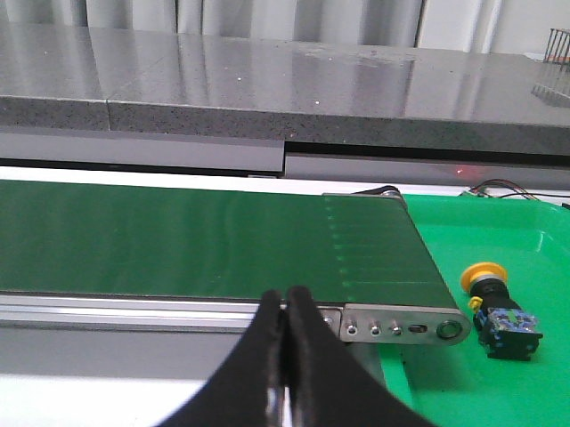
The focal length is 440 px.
Say which is nearer to the lens: the metal roller bracket at pixel x=405, y=328 or the green tray at pixel x=534, y=231. Answer in a sentence. -> Of the two, the metal roller bracket at pixel x=405, y=328 and the green tray at pixel x=534, y=231, the one nearest the camera is the metal roller bracket.
How far is it from the green tray at pixel x=534, y=231 over to the spot at x=27, y=290? [centimetres] Reply in plain English. -> Straight-line distance, the green tray at pixel x=534, y=231 to the spot at x=27, y=290: 49.8 cm.
Tell me how far into the scene the button at pixel x=496, y=305 sits, measured from the camera. [centimetres] Answer in a sentence. -> The estimated depth of the button at pixel x=496, y=305 from the camera is 34.1 cm.
Compute the norm of the vector from the metal roller bracket at pixel x=405, y=328 to the green conveyor belt at pixel x=179, y=235. [centimetres] Answer in a sentence. -> As the crow flies, the metal roller bracket at pixel x=405, y=328 to the green conveyor belt at pixel x=179, y=235 is 17.4 cm.
In terms of distance from the camera, does the spot at x=450, y=153 exceed the green conveyor belt at pixel x=179, y=235? True or false? -> true
camera to the spot at x=479, y=53 longer than camera to the spot at x=453, y=208? True or false? -> true
Compute the depth of the spot at x=454, y=52 in camera coordinates. [centimetres] Answer in a sentence. -> From the look of it, the spot at x=454, y=52 is 106.4 cm from the camera.
Q: distance between the button at pixel x=496, y=305 and the spot at x=291, y=213? [centimetres] Answer in a sentence. -> The direct distance between the button at pixel x=496, y=305 and the spot at x=291, y=213 works out to 17.5 cm.
